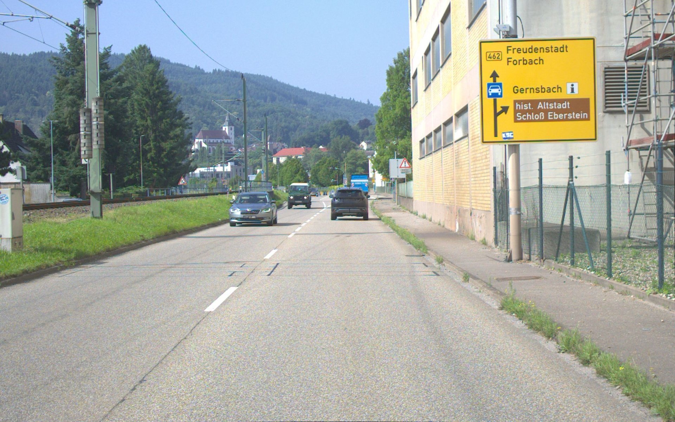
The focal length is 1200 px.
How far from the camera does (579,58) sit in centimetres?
2295

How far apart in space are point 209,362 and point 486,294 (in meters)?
7.76

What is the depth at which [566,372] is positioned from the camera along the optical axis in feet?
34.3

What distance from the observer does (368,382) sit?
393 inches

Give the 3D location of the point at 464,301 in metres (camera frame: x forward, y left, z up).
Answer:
(16.89, -1.82, -1.33)

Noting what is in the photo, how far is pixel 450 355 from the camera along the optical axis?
38.0ft

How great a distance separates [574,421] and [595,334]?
12.8 ft

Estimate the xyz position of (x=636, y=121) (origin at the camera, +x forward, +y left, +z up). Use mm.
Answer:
(28012, -7016, 1976)

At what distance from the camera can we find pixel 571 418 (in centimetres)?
838

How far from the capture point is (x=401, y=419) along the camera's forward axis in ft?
27.2

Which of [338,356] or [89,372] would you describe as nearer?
[89,372]

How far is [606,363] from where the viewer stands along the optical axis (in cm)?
1022

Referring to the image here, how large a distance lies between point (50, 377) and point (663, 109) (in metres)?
20.9

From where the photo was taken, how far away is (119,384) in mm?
9719

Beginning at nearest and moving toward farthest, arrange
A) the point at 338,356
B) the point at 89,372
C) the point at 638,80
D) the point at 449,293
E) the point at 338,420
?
the point at 338,420, the point at 89,372, the point at 338,356, the point at 449,293, the point at 638,80

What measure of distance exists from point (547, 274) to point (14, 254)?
985 cm

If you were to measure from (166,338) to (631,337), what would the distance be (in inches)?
190

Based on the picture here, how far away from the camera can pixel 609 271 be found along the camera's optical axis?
1816 centimetres

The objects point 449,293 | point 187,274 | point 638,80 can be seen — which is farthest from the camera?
point 638,80

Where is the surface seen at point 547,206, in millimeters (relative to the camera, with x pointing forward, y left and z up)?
(28169, -4959, 9)

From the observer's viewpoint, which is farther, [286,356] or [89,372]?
[286,356]

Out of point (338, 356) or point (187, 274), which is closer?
point (338, 356)

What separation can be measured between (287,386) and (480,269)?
13.1m
